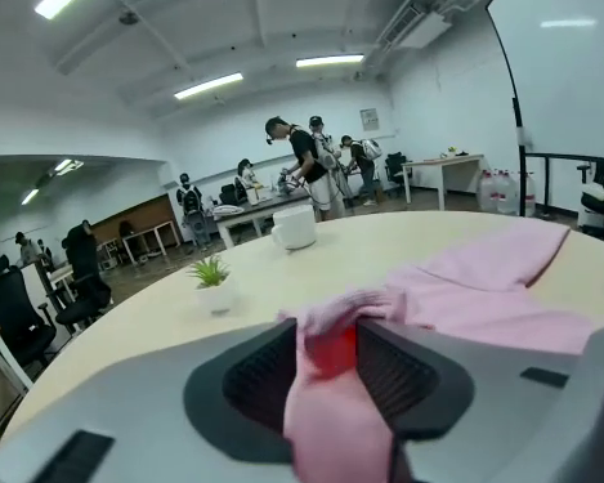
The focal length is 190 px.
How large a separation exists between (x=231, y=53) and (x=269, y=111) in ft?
5.17

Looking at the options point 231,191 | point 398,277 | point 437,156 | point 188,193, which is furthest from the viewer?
point 231,191

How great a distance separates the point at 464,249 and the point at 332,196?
1922mm

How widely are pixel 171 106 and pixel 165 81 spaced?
2.900ft

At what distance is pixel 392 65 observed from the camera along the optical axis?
3161mm

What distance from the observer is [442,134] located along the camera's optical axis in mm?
2710

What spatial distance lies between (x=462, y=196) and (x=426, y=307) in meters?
3.81

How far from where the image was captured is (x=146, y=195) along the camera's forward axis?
423.7 centimetres

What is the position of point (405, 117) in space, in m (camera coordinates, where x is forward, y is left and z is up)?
(3.569, -2.344, 2.861)

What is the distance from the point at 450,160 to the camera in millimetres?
2082

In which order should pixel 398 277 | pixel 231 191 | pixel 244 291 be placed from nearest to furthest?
1. pixel 398 277
2. pixel 244 291
3. pixel 231 191

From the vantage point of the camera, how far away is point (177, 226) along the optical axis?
15.323 feet

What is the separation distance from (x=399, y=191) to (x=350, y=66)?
3191 millimetres

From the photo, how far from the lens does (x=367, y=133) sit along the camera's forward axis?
416.5cm

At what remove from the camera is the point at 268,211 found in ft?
4.99

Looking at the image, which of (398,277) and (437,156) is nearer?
(398,277)

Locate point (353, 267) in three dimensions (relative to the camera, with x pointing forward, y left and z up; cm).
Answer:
(32.3, -8.7, -4.5)

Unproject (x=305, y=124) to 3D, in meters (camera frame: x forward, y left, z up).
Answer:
(4.024, -0.042, 2.709)

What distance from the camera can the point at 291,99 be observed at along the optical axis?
380.0 centimetres

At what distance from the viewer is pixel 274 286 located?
0.33 metres

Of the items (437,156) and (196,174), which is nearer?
(437,156)

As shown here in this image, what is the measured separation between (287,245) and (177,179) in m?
5.04

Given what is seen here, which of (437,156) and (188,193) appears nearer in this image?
(437,156)
